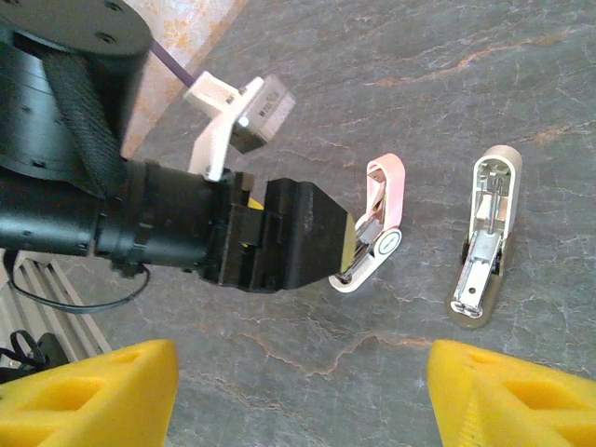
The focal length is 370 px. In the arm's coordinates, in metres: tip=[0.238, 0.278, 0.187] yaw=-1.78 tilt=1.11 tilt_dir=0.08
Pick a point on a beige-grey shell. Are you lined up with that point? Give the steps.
Beige-grey shell: pixel (483, 243)
Where the gripper would land, going straight down: (445, 414)
Gap right in the image: about 0.048 m
Gap up in the image: about 0.092 m
Image right, in the arm's axes = (cos(yaw), sin(yaw)) = (cos(-1.78), sin(-1.78)) = (-0.208, -0.978)
Image up, in the arm's axes = (-sin(yaw), cos(yaw)) = (0.978, -0.208)
Move = gap right * image right + gap up * image up = 0.048 * (-0.208, -0.978) + 0.092 * (0.978, -0.208) = (0.080, -0.066) m
New position = tip + move = (0.238, 0.278) + (0.080, -0.066) = (0.318, 0.212) m
Length of the move = sqrt(0.080^2 + (-0.066)^2) = 0.104 m
Lined up (within 0.02 m)? 0.104 >= 0.02, so no
